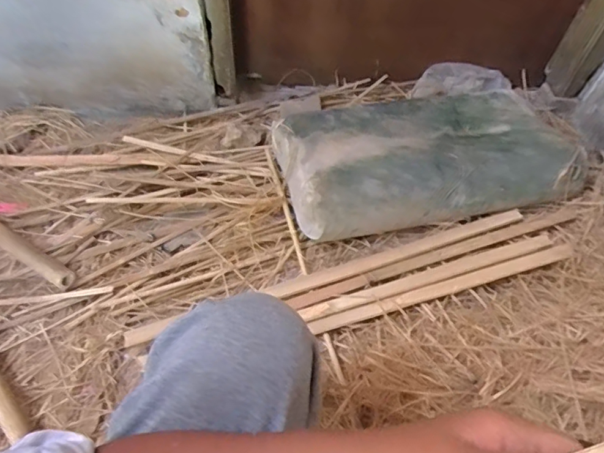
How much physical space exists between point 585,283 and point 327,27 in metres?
0.791

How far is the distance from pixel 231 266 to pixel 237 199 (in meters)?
0.164

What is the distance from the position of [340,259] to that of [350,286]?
0.249ft

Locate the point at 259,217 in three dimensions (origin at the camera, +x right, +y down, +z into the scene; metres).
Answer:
(-0.093, -0.020, 1.000)

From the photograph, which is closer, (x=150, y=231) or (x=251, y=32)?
(x=150, y=231)

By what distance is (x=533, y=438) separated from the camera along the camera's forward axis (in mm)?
280

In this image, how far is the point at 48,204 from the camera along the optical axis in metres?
0.986

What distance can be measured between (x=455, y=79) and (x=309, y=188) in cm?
56.2

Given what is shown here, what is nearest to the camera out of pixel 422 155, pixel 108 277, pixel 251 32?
pixel 108 277

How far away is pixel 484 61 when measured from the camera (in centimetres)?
119.6

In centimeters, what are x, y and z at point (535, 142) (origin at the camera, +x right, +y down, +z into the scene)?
(49.1, -17.9, 103.6)

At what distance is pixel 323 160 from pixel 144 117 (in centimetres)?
51.3

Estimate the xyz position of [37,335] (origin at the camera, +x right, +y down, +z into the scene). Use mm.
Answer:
(-494, 204, 834)

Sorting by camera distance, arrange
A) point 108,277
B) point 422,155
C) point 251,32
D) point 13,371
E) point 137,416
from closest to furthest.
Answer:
point 137,416 → point 13,371 → point 108,277 → point 422,155 → point 251,32

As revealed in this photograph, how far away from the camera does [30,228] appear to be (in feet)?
3.145

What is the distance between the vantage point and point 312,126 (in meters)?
1.027

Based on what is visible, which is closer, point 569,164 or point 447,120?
point 569,164

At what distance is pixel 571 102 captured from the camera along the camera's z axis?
1224mm

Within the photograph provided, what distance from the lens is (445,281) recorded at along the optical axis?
36.15 inches

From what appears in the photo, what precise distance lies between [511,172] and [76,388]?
3.004ft

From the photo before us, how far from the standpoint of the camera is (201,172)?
1.063 meters

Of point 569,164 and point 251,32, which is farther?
point 251,32

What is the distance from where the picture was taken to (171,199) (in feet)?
3.358
